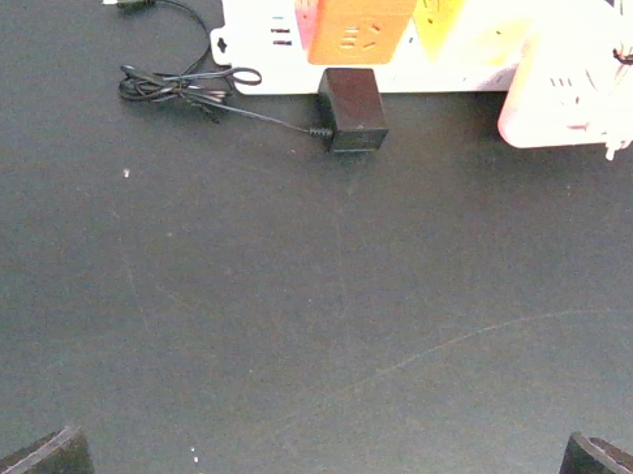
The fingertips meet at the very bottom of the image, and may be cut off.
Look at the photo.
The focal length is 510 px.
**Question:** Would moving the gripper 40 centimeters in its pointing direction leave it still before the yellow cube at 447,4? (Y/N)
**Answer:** N

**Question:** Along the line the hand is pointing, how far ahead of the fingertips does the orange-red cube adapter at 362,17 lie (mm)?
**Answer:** ~264 millimeters

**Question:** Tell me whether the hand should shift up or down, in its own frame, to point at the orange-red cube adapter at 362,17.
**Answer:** Up

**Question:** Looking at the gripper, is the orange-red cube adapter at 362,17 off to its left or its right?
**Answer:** Right

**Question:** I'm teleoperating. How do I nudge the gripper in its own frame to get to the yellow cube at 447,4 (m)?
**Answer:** Right: 0.07 meters, up: 0.09 meters, forward: 0.29 meters

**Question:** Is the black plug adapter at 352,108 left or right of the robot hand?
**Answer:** Right

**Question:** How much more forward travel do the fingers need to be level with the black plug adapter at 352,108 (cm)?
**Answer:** ~27 centimeters

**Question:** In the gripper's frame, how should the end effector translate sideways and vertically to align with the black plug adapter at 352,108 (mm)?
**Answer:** Right: 13 millimeters, up: 34 millimeters

